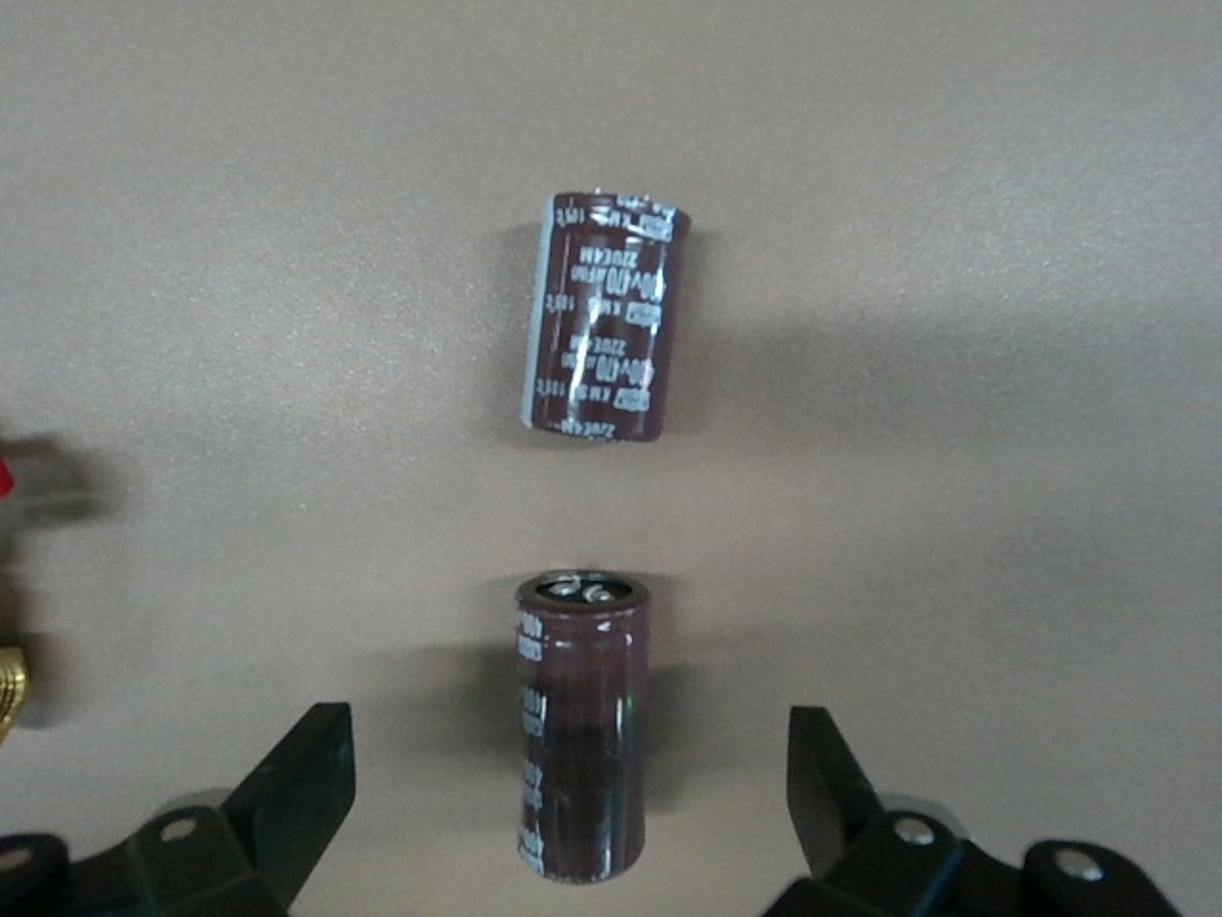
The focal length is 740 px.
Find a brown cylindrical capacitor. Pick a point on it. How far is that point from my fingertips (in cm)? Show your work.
Where the fingertips would meet: pixel (570, 746), depth ≈ 16.4 cm
Brown cylindrical capacitor: pixel (583, 619), depth ≈ 15.1 cm
Forward = object depth - fingertip depth = 15.1 - 16.4 = -1.3 cm
Right of the fingertips ≈ 0.3 cm
Down from the fingertips ≈ -3.1 cm
Total distance = √(forward² + right² + down²) = √((-1.3)² + 0.3² + (-3.1)²) = 3.4 cm
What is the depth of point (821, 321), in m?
0.168
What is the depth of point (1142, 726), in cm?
18.1
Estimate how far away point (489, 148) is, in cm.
16.3
